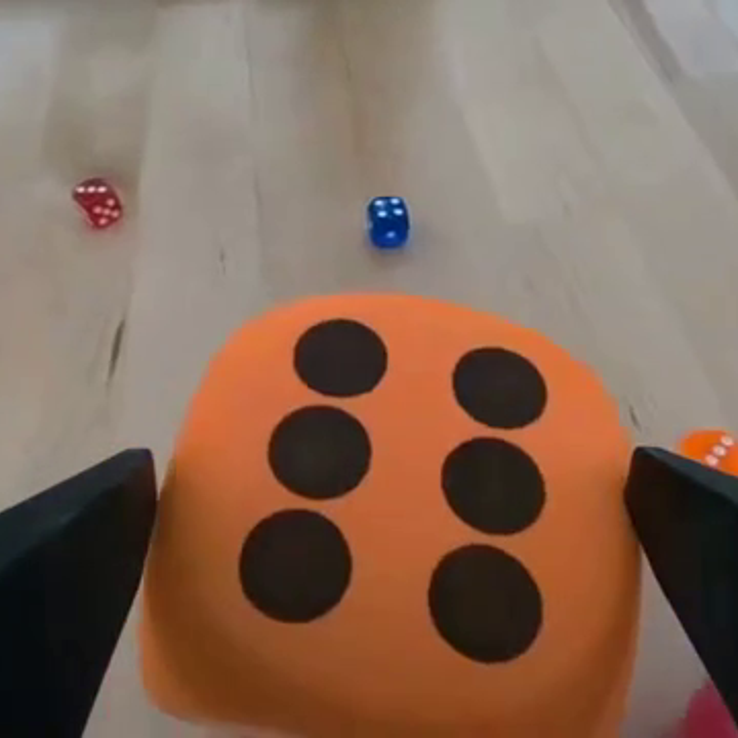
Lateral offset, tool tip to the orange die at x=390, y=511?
About 0.2 cm to the left, I think.
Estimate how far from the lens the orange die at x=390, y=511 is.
It's 10.2 cm away.
